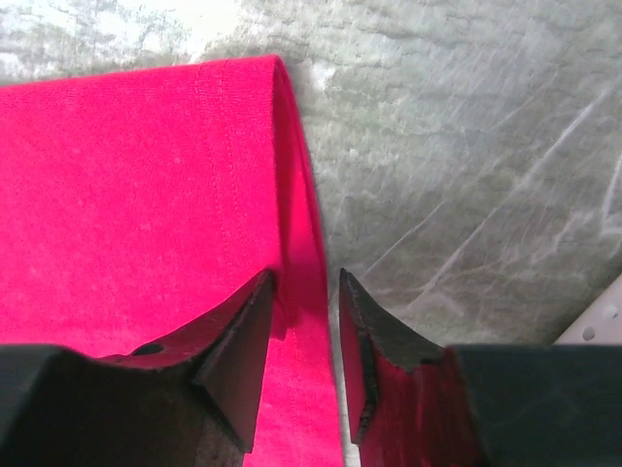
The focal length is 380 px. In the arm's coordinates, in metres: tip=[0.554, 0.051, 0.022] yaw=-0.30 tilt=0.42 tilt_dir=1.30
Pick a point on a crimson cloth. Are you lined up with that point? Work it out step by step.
Crimson cloth: at (156, 185)
Spot straight below the gripper: (305, 278)
Offset right in the picture ≈ -0.052 m
Offset up in the picture ≈ 0.038 m
Picture right, in the arm's axes = (cos(yaw), sin(yaw)) = (cos(-0.30), sin(-0.30)) = (0.955, -0.296)
Picture up, in the arm's axes = (-sin(yaw), cos(yaw)) = (0.296, 0.955)
Move = offset right * picture right + offset up * picture up = -0.052 * (0.955, -0.296) + 0.038 * (0.296, 0.955) = (-0.038, 0.052) m
New position = tip + move = (0.554, 0.051) + (-0.038, 0.052) = (0.516, 0.103) m
Distance to move = sqrt((-0.038)^2 + 0.052^2) = 0.064 m
Lined up (within 0.02 m)? 0.064 >= 0.02, so no
